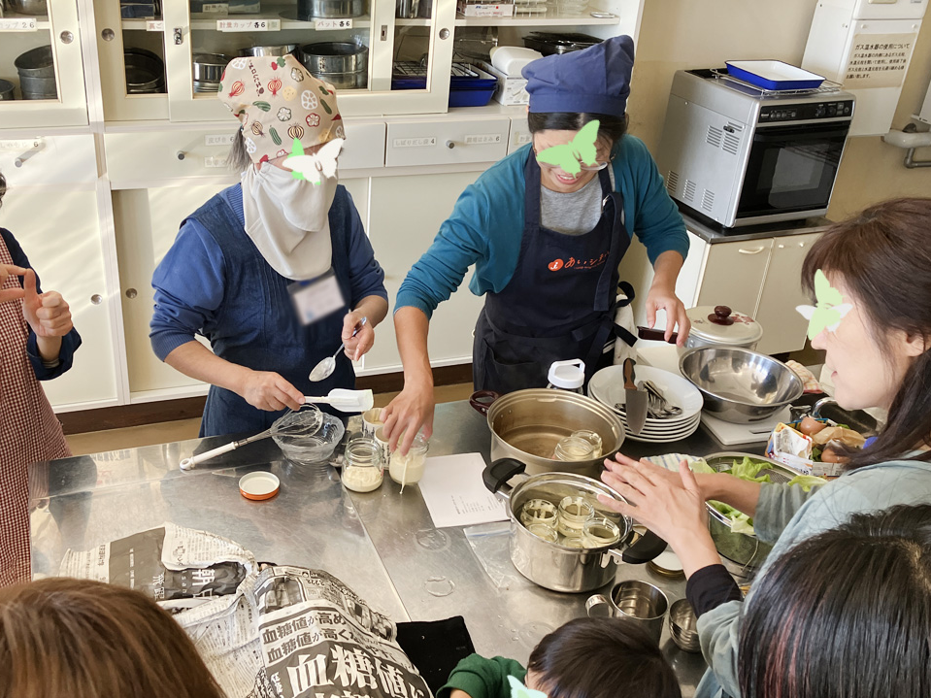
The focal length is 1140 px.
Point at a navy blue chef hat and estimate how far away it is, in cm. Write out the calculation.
Position in the image: (582, 80)
Edge pixels: (527, 91), (634, 63)
Size in pixels = sqrt((634 - 527)^2 + (91 - 63)^2) = 111 px
Physical size ≈ 22.0 cm
Depth = focal length * physical size / size in pixels = 1140 * 22.0 / 111 = 225.9 cm
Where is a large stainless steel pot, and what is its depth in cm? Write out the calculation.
Position in the image: (559, 556)
Edge pixels: (482, 475), (646, 561)
Size in pixels = sqrt((646 - 482)^2 + (561 - 475)^2) = 185 px
Physical size ≈ 30.7 cm
Depth = focal length * physical size / size in pixels = 1140 * 30.7 / 185 = 189.2 cm
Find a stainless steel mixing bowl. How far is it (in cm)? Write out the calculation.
Position in the image: (740, 382)
Edge pixels: (680, 366), (799, 397)
Size in pixels = sqrt((799 - 680)^2 + (397 - 366)^2) = 123 px
Physical size ≈ 26.3 cm
Depth = focal length * physical size / size in pixels = 1140 * 26.3 / 123 = 243.8 cm
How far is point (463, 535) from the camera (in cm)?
202.9
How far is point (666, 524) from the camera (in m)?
1.78
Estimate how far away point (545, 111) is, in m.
2.29
